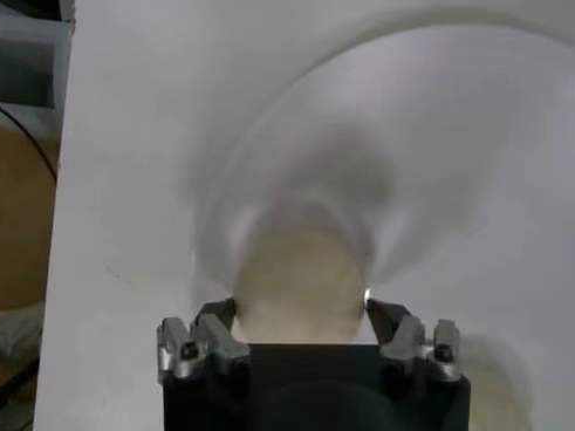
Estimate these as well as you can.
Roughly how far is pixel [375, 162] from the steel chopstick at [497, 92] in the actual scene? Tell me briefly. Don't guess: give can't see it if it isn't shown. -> can't see it
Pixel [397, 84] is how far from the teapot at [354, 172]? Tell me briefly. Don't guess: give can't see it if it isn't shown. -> can't see it
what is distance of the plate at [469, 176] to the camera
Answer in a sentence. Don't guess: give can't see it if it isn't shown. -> The distance between the camera and the plate at [469, 176] comes out to 248 millimetres.
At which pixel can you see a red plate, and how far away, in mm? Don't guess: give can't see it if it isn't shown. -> can't see it
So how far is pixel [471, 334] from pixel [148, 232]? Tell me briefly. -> As the crow flies, pixel [471, 334] to pixel [148, 232] is 225 millimetres.
